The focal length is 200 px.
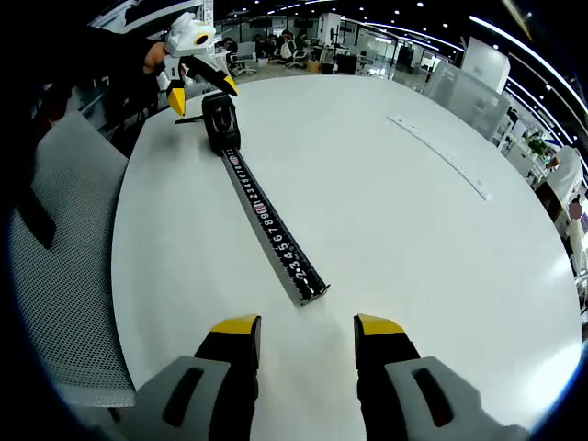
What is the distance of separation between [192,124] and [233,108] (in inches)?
7.26

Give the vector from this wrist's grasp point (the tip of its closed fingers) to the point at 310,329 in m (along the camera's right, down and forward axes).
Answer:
(0.004, 0.023, 0.017)

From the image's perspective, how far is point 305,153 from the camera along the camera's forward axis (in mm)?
271

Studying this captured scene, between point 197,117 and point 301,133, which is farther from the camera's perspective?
point 197,117

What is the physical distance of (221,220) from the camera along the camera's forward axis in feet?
0.646

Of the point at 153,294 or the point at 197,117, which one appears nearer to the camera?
the point at 153,294

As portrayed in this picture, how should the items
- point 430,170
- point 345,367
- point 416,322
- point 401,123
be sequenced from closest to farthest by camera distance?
point 345,367, point 416,322, point 430,170, point 401,123

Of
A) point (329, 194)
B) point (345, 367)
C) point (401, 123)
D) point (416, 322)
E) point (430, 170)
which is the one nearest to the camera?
point (345, 367)

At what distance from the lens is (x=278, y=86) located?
19.33 inches

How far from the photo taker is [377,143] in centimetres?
30.6

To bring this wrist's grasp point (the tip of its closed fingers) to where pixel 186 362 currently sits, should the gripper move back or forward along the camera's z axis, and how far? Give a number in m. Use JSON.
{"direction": "back", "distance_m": 0.073}

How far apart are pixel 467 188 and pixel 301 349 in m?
0.382

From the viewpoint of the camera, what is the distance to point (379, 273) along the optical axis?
0.172 meters

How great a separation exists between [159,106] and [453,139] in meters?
1.295

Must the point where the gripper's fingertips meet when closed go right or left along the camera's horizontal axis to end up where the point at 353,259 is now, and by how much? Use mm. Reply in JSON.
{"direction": "right", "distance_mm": 46}

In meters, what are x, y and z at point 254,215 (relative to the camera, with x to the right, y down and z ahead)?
(-0.048, -0.010, 0.195)

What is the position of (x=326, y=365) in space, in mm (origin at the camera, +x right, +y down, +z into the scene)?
(20, 111, 124)

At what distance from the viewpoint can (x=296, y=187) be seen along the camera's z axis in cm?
22.9

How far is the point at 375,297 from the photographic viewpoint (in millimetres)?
159

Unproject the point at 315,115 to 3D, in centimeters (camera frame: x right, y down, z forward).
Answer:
(3.0, -22.7, 35.6)

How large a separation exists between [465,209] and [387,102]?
0.437 m

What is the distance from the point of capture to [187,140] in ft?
0.974

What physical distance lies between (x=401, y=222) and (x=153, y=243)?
0.289 meters

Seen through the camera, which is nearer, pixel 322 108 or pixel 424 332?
pixel 424 332

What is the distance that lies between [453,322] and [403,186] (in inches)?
7.44

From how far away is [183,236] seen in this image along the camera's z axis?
7.21 inches

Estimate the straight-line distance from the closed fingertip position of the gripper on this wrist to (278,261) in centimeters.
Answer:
5.3
